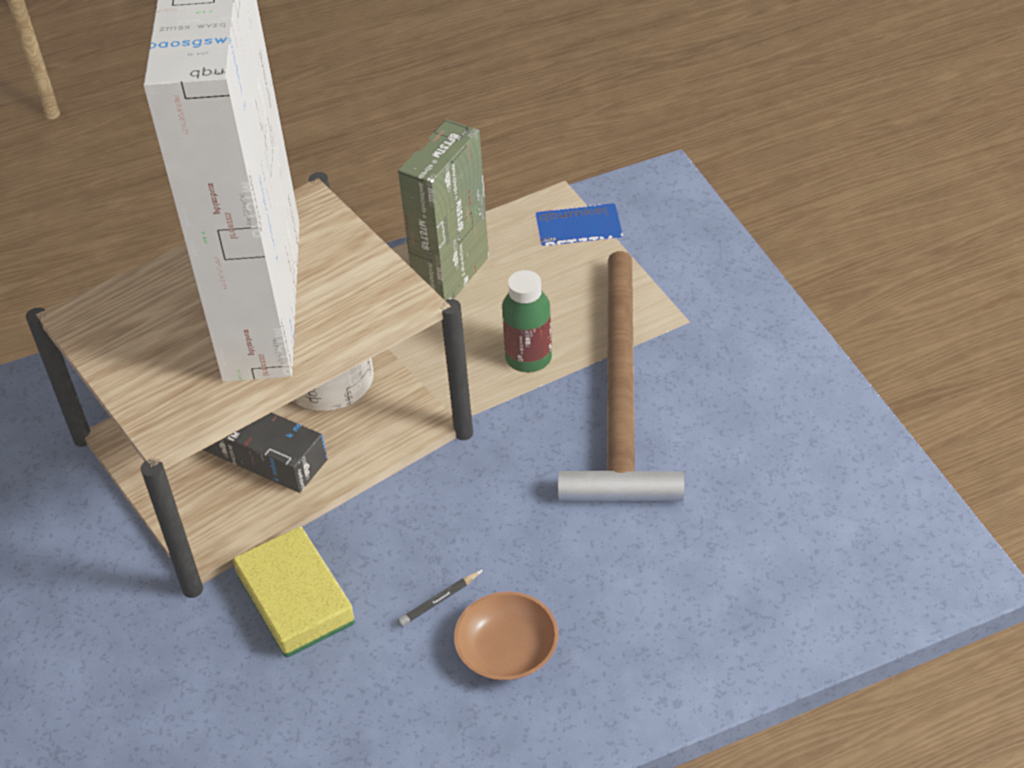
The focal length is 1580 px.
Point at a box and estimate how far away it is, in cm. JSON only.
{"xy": [445, 208], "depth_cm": 150.6}
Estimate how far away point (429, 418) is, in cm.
147.4
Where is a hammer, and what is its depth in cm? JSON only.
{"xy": [620, 412], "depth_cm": 144.8}
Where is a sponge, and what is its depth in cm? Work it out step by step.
Location: (294, 592)
Edges: (258, 611), (328, 571)
Size in the image = √((328 - 258)² + (611 - 571)²) = 81 px
Real size ≈ 6.7 cm
Depth = focal length × real size / size in the image = 1580 × 6.7 / 81 = 130.7 cm
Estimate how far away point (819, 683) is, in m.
1.276
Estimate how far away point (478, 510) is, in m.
1.411
